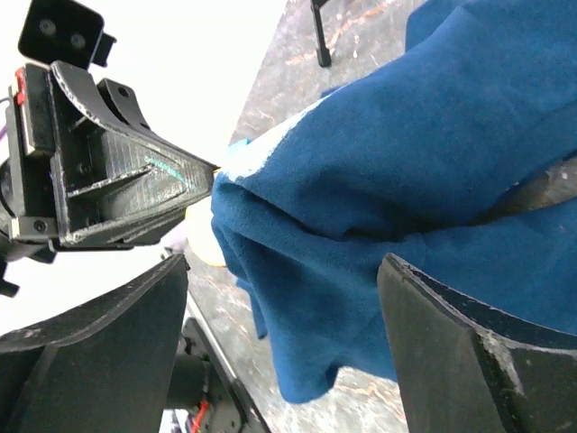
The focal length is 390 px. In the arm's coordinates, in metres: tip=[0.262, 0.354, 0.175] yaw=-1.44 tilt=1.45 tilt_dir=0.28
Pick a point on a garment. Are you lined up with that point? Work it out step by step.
Garment: at (526, 81)
Going straight down, the gripper lands at: (298, 266)
Offset right in the image ≈ 0.079 m
Offset up in the image ≈ 0.090 m
Image right, in the arm's axes = (cos(yaw), sin(yaw)) = (cos(-1.44), sin(-1.44)) = (0.130, -0.991)
Image up, in the arm's axes = (-sin(yaw), cos(yaw)) = (0.991, 0.130)
Move = offset right * image right + offset up * image up = 0.079 * (0.130, -0.991) + 0.090 * (0.991, 0.130) = (0.099, -0.067) m
Target = tip + move = (0.262, 0.354) + (0.099, -0.067) = (0.361, 0.287) m
Length of the move = sqrt(0.099^2 + (-0.067)^2) = 0.120 m
Lined up (within 0.02 m)? 0.120 >= 0.02, so no
